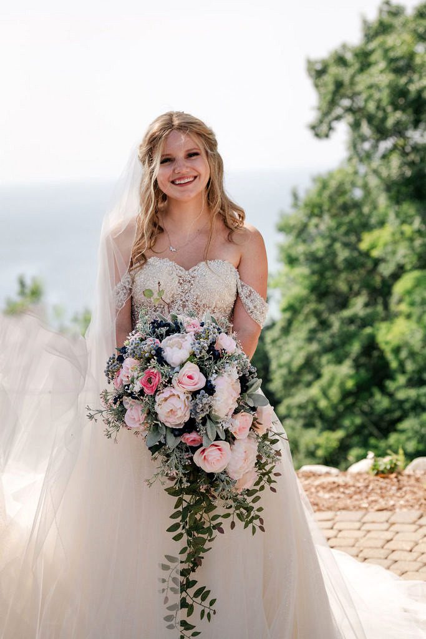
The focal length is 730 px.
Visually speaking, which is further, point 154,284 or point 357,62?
point 357,62

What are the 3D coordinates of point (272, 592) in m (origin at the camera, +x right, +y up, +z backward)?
(0.27, -1.25, -3.36)

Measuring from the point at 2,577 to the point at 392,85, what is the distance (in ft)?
45.3

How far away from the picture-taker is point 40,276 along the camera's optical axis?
11.3ft

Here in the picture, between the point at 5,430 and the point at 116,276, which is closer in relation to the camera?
the point at 5,430

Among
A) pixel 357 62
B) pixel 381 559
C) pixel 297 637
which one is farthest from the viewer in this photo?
pixel 357 62

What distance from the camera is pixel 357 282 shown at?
21.3m

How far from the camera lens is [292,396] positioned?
21297 millimetres

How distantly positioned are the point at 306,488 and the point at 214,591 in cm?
395

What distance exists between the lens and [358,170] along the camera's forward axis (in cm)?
2036

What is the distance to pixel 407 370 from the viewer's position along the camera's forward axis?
17.3 meters

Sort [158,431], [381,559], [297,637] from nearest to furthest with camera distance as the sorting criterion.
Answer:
[158,431] → [297,637] → [381,559]

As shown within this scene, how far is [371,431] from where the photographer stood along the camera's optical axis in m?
19.9

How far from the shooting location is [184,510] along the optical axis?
3.02 meters

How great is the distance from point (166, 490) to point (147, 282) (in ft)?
4.00

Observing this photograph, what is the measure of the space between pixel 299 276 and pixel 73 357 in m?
18.3

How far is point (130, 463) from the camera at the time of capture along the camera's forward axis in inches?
128

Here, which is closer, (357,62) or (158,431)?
(158,431)

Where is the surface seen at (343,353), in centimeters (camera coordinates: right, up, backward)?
(349, -91, -1969)

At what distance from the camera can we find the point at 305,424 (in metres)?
21.2

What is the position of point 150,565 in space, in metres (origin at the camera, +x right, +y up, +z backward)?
(-0.27, -1.06, -3.18)

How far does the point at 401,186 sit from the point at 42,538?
15.0 metres

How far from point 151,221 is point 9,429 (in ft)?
4.64
